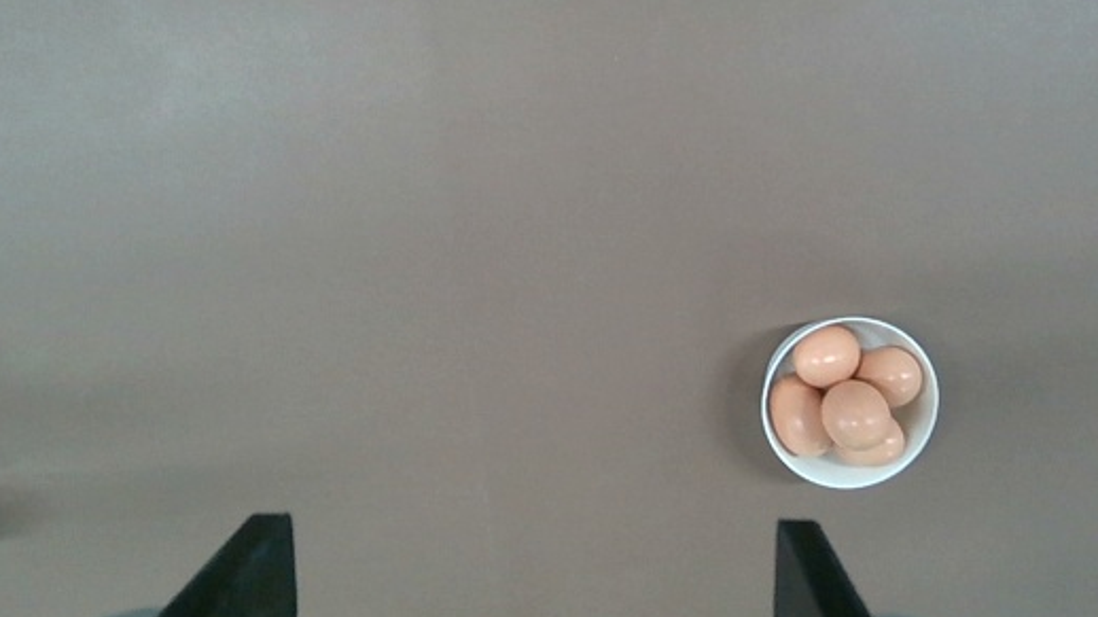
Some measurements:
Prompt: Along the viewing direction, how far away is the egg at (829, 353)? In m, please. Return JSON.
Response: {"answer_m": 0.537}

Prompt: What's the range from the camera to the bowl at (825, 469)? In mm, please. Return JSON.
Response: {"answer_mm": 550}

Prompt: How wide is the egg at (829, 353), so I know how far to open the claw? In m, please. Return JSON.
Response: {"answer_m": 0.046}

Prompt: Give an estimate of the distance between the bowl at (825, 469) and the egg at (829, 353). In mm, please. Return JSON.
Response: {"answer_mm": 82}

